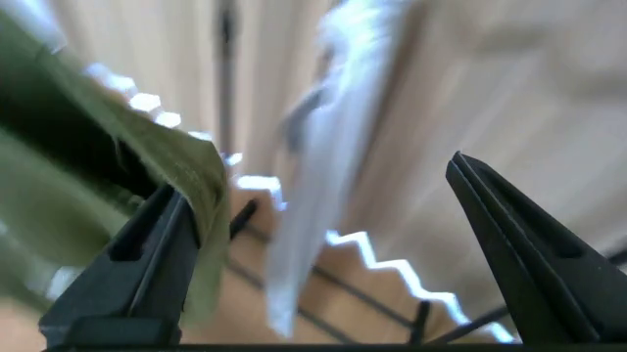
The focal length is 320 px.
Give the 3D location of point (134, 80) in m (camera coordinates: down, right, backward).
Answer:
(-0.373, -0.681, -1.213)

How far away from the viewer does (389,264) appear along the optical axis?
1.186 metres

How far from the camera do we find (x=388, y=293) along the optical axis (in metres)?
1.113

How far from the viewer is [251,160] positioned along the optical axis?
1204mm

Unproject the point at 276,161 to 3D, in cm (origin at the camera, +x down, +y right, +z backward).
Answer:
(-5.7, -12.8, -114.8)

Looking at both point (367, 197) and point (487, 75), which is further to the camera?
point (367, 197)

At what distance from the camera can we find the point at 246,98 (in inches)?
37.76

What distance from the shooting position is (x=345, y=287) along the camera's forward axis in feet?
3.611

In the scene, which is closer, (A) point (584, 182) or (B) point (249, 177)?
(A) point (584, 182)

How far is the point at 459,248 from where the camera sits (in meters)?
1.093

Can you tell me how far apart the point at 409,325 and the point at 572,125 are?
758mm

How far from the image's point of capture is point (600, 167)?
0.694m

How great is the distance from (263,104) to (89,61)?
2.720ft

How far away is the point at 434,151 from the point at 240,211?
0.707 meters

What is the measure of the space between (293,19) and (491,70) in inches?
17.19

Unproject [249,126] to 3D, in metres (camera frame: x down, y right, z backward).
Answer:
(-0.168, -0.208, -1.052)

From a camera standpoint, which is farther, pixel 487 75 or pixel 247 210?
pixel 247 210

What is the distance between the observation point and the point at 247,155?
119.0 centimetres

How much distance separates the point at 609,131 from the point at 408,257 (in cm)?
73.5

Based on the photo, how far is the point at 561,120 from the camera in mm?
661

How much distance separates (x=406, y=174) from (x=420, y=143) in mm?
133
